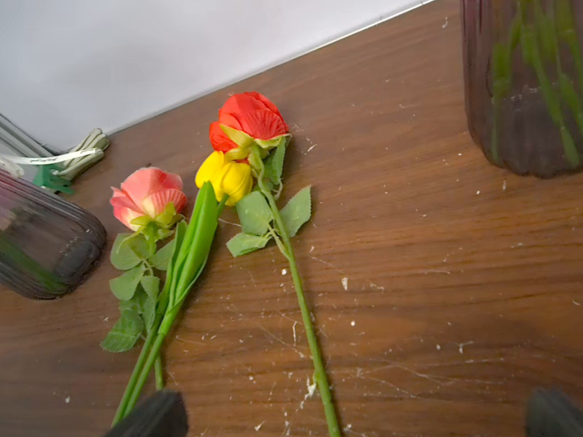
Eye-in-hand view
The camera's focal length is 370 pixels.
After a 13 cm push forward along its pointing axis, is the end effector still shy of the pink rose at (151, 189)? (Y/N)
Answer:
Y
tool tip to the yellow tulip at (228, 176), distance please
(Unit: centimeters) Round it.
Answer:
30
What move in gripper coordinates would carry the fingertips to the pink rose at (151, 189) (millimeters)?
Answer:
195 to the left; 78 down; 290 forward
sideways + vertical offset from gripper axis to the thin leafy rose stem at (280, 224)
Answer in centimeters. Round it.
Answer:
5 to the left; 7 down
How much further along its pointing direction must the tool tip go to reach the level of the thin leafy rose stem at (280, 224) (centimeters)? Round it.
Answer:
22
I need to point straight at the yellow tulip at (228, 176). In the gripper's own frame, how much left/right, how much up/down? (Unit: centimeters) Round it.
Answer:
11 to the left; 6 down
